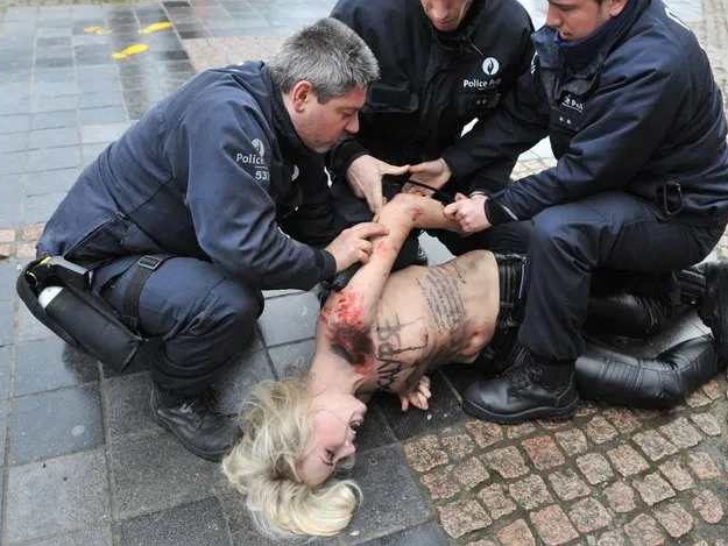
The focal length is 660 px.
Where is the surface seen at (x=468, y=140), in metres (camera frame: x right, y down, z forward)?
(0.59, -0.74, 3.67)

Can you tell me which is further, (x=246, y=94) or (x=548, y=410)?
(x=548, y=410)

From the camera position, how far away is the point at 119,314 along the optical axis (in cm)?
278

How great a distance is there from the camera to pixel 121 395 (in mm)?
3137

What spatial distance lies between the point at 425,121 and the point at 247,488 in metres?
2.12

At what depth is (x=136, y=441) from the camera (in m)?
2.92

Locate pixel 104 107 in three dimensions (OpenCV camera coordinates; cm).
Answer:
(-240, -153, 605)

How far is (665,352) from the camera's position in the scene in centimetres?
335

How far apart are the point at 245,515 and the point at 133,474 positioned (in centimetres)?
53

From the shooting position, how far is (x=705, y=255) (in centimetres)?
314

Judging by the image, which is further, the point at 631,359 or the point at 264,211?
the point at 631,359

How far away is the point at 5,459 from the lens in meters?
2.81

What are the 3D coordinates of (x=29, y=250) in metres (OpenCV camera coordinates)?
(-2.08, -0.14, 4.07)

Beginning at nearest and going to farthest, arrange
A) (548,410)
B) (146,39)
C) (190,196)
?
(190,196) → (548,410) → (146,39)

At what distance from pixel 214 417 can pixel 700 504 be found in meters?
2.13

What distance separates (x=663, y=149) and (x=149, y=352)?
2.41m

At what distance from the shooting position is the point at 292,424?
2576 millimetres

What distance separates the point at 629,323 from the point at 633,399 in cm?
50

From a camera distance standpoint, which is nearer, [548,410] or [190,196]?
[190,196]

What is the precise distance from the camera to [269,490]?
8.41 feet

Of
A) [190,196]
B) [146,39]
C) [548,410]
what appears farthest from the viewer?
[146,39]

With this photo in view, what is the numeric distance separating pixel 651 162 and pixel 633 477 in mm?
1385

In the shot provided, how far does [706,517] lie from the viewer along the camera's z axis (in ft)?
8.86
